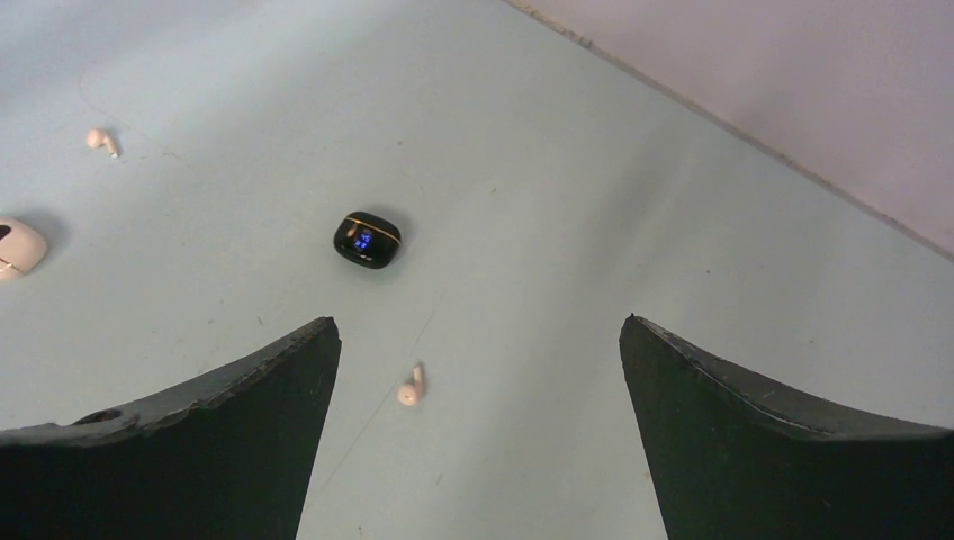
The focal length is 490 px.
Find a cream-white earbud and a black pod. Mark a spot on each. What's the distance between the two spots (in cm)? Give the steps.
Cream-white earbud: pixel (412, 390), depth ≈ 37.0 cm
Black pod: pixel (369, 235), depth ≈ 40.4 cm
Offset in the image plane ≈ 12.8 cm
Depth offset = 40.4 - 37.0 = 3.4 cm
Straight-line distance = √(offset in the image plane² + depth offset²) = √(12.8² + 3.4²) = 13.2 cm
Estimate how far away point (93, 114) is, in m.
0.449
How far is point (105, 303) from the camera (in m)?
0.378
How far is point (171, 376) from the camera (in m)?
0.361
